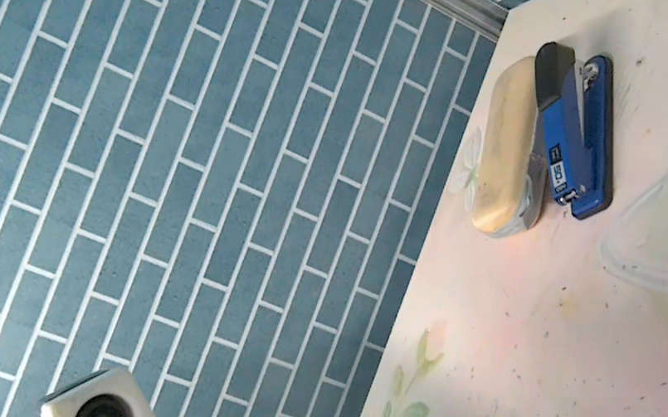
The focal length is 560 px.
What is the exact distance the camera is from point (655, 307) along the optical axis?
393 millimetres

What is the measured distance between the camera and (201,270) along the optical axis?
2.351 feet

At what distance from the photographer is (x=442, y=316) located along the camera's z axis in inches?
24.88

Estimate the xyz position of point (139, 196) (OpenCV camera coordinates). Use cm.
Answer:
(-24.6, -1.3, 69.0)

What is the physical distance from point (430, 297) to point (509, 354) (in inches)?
6.61

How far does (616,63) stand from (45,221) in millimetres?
635

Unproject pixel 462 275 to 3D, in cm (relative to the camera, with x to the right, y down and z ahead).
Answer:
(13.8, 6.9, 62.2)

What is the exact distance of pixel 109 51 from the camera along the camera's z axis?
67.1cm

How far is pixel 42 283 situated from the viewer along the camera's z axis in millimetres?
663

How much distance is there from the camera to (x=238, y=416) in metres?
0.74

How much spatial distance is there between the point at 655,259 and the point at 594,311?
58 millimetres

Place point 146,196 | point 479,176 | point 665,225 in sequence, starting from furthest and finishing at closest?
point 146,196 → point 479,176 → point 665,225

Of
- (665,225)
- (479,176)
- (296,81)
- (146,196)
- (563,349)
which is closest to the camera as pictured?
(665,225)

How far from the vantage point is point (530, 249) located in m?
0.53

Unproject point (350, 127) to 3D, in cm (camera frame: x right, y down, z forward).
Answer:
(2.1, -10.2, 76.0)

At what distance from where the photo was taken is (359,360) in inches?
30.74

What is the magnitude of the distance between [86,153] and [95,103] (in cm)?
5.9

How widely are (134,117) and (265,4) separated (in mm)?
216

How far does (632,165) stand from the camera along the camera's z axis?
1.499ft

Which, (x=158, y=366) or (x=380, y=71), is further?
(x=380, y=71)

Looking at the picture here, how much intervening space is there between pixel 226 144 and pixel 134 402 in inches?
21.90

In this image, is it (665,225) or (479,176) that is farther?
(479,176)
